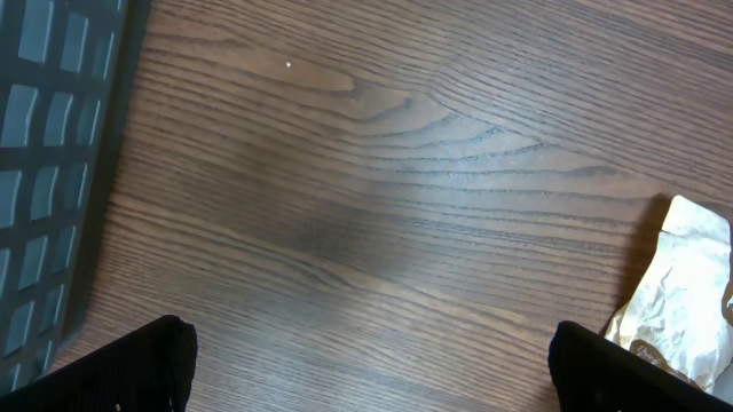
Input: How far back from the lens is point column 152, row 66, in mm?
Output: I'd estimate 244 mm.
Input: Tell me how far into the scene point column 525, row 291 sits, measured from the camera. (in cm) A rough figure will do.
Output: Looks like 27 cm.
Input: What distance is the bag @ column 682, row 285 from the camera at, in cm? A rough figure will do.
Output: Looks like 24 cm.
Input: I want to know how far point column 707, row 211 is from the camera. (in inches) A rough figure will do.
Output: Close to 10 in.
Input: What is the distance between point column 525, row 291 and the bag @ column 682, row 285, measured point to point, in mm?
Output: Approximately 98 mm.
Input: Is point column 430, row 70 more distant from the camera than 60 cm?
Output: No.
